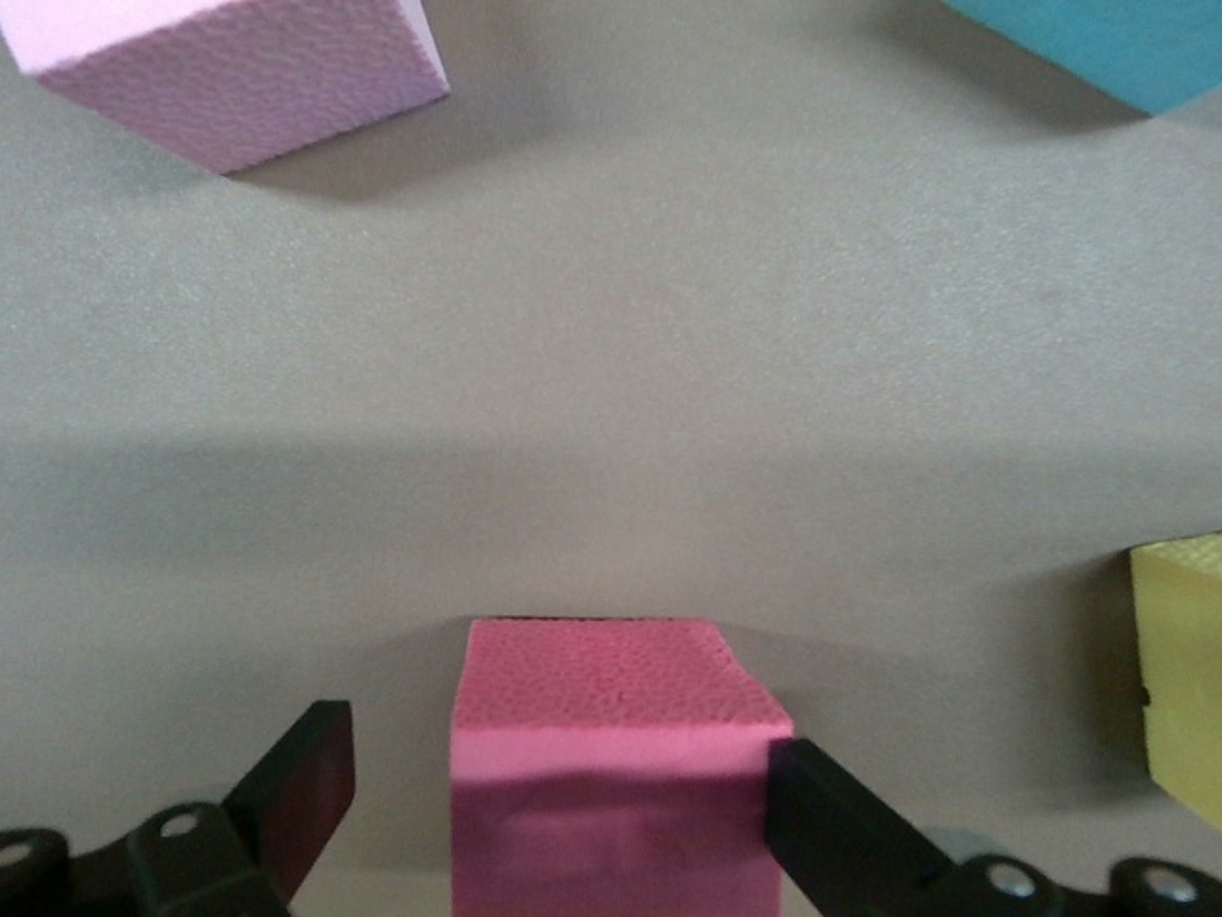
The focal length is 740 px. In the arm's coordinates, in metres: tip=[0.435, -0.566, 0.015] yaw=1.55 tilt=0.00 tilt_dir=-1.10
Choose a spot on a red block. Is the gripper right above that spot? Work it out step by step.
Red block: at (611, 709)
Going straight down, the gripper lands at: (570, 746)
Error right in the picture ~ 0.010 m
Error up in the picture ~ 0.022 m
Picture right, in the arm's axes = (cos(yaw), sin(yaw)) = (cos(1.55), sin(1.55)) = (0.021, 1.000)
Picture up, in the arm's axes = (-sin(yaw), cos(yaw)) = (-1.000, 0.021)
Move = error right * picture right + error up * picture up = 0.010 * (0.021, 1.000) + 0.022 * (-1.000, 0.021) = (-0.022, 0.010) m
New position = tip + move = (0.435, -0.566) + (-0.022, 0.010) = (0.413, -0.556) m
Length of the move = sqrt((-0.022)**2 + 0.010**2) = 0.024 m
Lined up (within 0.02 m)? 0.024 >= 0.02, so no
